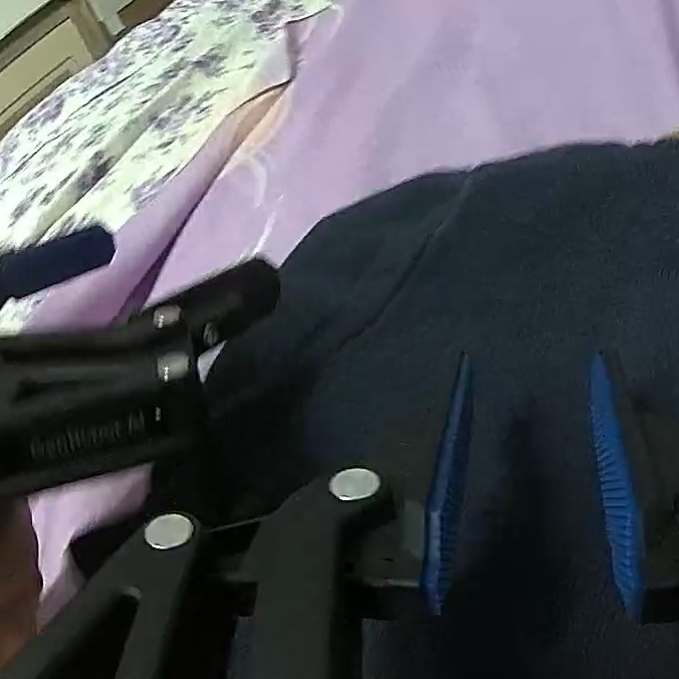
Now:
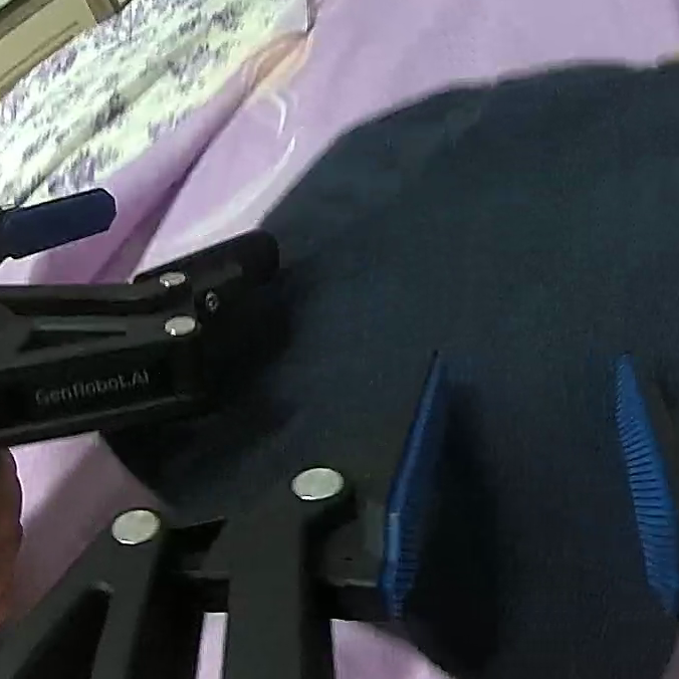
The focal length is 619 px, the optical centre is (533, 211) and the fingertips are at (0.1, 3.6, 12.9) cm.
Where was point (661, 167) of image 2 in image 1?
[663, 257]
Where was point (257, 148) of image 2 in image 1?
[237, 220]
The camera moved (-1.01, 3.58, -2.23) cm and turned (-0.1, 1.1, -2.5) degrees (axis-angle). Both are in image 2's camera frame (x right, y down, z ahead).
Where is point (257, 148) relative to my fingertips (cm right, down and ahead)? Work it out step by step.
Match in image 1: (237, 220)
Lens distortion: too large to triangulate
Depth ≈ 33.2 cm
Right of the camera ≈ -15.9 cm
Down from the camera ≈ -3.7 cm
From the fingertips = (right, down, depth) − fingertips = (-15.9, -3.7, 33.2) − (0.1, 3.6, 12.9) = (-16.0, -7.3, 20.3) cm
Between the fingers? no
